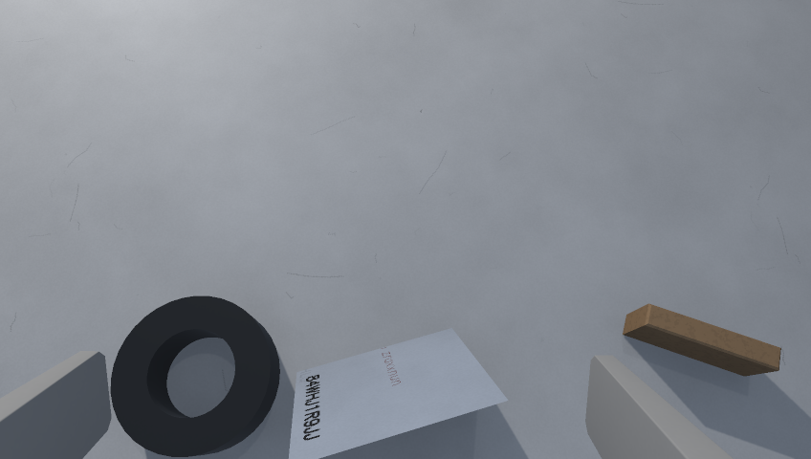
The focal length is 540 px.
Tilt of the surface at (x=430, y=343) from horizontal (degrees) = 61
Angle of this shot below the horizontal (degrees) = 69
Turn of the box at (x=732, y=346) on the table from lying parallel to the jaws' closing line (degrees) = 19
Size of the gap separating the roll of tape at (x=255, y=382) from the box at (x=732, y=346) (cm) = 14.3
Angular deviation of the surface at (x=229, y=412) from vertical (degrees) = 90
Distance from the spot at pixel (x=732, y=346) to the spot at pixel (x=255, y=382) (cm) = 17.9
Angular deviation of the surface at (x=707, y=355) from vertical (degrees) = 0
